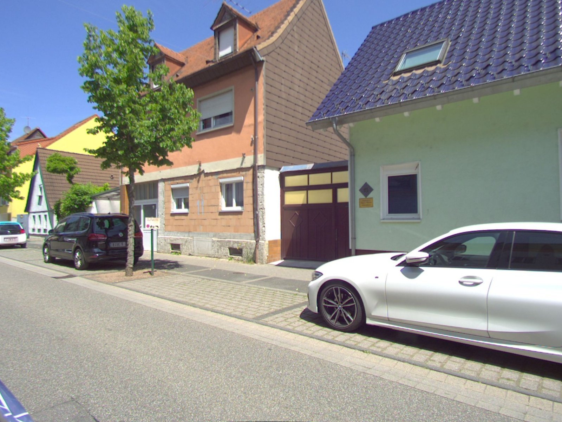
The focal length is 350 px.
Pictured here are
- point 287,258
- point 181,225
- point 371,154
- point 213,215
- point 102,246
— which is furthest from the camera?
point 181,225

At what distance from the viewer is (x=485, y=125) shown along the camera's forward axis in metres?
7.78

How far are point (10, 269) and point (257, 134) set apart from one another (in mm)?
8791

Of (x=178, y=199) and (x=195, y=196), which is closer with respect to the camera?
(x=195, y=196)

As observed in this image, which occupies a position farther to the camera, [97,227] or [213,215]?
[213,215]

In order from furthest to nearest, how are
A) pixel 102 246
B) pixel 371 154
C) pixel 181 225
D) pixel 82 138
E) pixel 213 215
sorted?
pixel 82 138
pixel 181 225
pixel 213 215
pixel 102 246
pixel 371 154

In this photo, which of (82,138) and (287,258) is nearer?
(287,258)

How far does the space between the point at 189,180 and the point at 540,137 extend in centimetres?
1141

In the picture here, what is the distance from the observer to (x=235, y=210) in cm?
1261

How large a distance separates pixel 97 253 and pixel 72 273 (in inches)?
33.7

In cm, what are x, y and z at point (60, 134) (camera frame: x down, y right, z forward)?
(-802, -2372, 3695)

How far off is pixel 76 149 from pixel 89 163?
7.74m

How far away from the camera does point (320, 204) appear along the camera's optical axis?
1155 centimetres

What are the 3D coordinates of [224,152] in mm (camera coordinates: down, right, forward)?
(-2124, -2082, 12942)

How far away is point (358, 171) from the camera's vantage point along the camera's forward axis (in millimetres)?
9607

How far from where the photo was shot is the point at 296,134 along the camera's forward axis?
13.3m

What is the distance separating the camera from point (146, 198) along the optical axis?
1667 cm

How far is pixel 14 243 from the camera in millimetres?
18497

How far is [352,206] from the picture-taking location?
1091cm

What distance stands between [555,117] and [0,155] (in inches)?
1081

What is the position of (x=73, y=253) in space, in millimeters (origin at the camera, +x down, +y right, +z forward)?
(1269, -6413, 10652)

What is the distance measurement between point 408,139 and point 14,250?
19.2 metres

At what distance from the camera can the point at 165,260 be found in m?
12.2
